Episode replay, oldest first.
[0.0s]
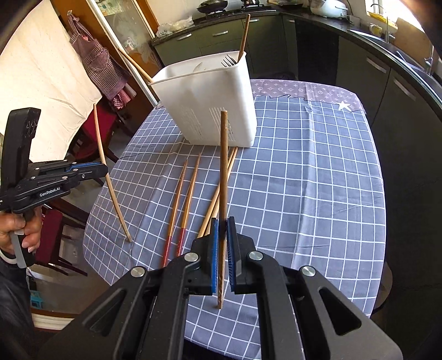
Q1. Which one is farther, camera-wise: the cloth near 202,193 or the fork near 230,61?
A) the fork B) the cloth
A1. B

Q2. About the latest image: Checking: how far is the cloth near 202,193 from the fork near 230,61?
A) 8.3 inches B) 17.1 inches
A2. A

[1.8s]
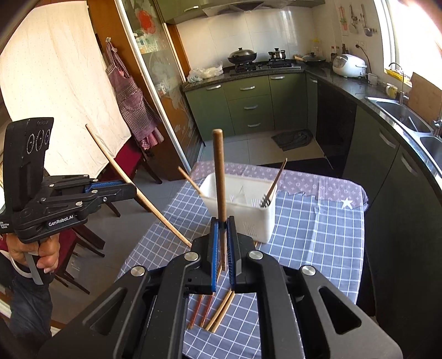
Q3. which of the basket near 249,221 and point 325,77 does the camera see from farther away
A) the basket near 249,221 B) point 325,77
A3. B

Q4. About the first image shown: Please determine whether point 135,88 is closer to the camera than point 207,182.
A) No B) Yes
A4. A

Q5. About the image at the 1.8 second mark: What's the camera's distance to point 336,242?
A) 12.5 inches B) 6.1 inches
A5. A

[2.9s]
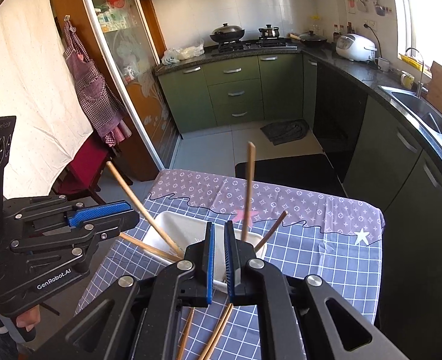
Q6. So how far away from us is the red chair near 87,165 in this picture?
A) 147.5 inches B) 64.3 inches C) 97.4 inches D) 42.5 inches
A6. D

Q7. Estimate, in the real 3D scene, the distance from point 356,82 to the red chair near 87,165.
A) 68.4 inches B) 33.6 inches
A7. A

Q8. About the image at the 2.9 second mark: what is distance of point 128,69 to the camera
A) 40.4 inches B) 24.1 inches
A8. A

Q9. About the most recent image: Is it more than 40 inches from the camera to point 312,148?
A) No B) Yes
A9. B

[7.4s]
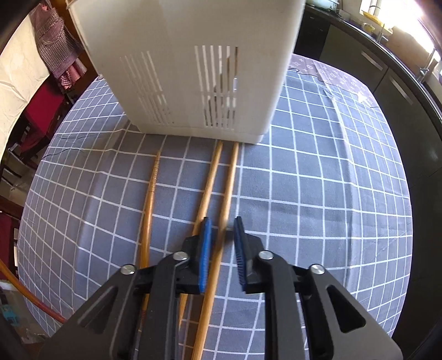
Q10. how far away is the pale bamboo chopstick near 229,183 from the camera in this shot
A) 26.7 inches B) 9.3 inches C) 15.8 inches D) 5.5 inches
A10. D

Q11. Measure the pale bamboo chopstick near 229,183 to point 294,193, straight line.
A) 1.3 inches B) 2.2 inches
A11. B

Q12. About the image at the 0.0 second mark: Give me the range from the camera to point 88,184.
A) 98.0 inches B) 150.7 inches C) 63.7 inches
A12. C

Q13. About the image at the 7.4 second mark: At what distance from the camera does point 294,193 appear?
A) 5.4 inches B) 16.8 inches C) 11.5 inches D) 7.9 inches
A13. A

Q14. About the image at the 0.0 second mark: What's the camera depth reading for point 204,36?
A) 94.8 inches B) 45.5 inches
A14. B

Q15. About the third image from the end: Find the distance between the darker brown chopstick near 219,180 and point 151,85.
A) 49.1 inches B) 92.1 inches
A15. A

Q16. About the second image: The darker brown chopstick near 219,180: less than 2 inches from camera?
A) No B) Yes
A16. A

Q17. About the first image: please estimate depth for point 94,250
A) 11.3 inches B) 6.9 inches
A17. A

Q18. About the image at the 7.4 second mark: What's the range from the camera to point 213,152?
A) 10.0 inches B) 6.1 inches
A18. B

